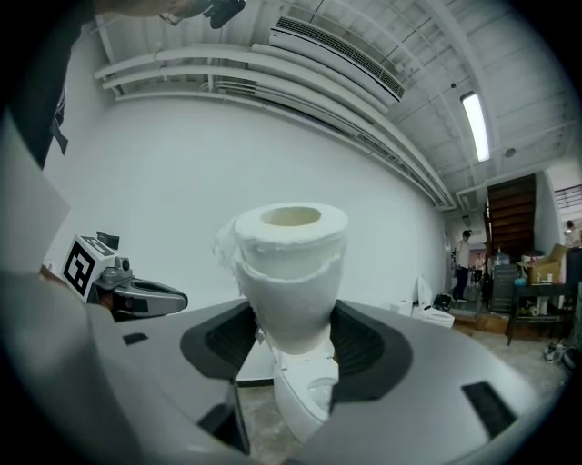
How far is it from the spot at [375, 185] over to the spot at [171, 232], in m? 2.079 metres
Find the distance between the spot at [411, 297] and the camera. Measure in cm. 164.0 centimetres
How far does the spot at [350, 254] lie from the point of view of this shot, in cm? 125.8 centimetres
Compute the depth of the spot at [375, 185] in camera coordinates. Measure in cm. 152.6 centimetres
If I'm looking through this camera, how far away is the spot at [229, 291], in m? 0.844 metres
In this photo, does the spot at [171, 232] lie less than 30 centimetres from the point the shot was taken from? no
